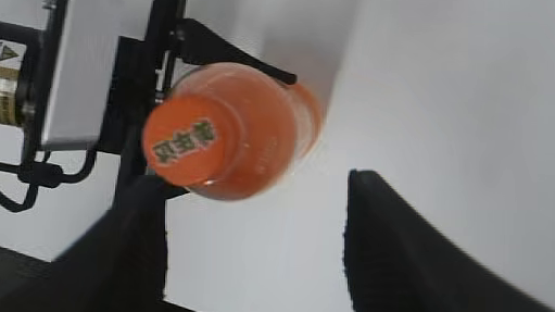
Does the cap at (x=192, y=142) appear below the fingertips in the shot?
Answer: nope
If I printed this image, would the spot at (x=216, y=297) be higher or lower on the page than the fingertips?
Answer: lower
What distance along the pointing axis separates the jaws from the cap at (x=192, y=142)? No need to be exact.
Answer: about 0.05 m
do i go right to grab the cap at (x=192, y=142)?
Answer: nope
